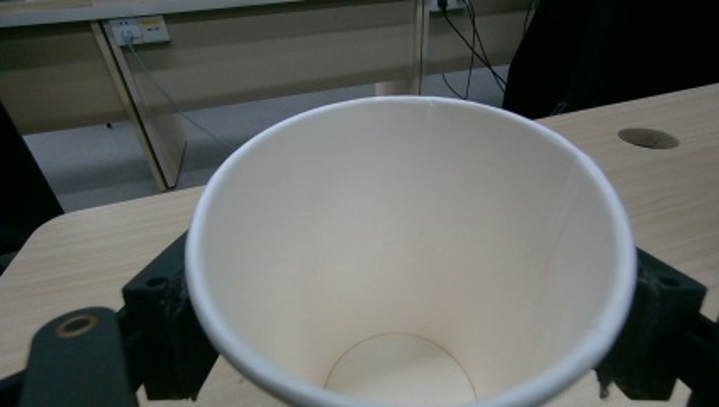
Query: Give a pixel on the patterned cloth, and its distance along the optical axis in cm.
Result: I can't answer that: there isn't a patterned cloth in the photo.
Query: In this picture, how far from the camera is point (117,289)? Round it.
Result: Point (117,289) sits about 23 cm away.
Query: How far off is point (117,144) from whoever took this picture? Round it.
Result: Point (117,144) sits about 232 cm away.
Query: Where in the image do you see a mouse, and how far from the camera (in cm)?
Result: There isn't a mouse in this view.
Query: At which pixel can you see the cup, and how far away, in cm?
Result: (407,255), 13 cm
